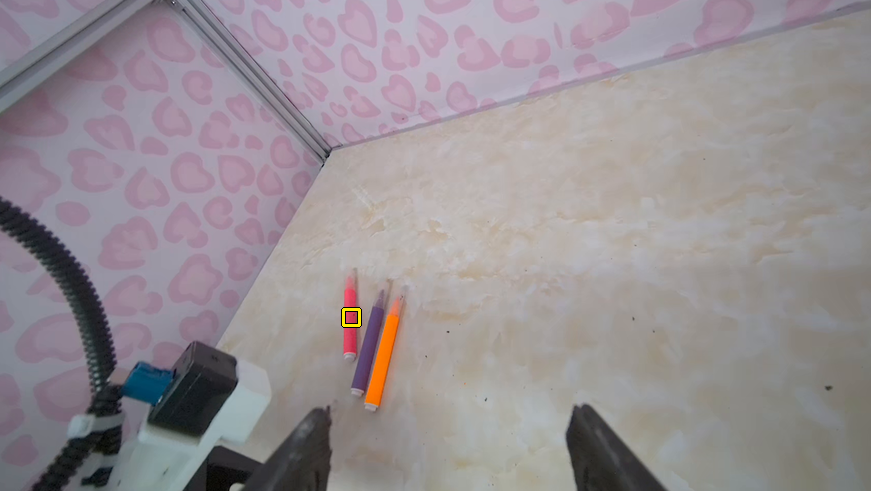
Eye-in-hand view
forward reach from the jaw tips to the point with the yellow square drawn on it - 29.5 cm
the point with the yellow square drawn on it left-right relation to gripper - left
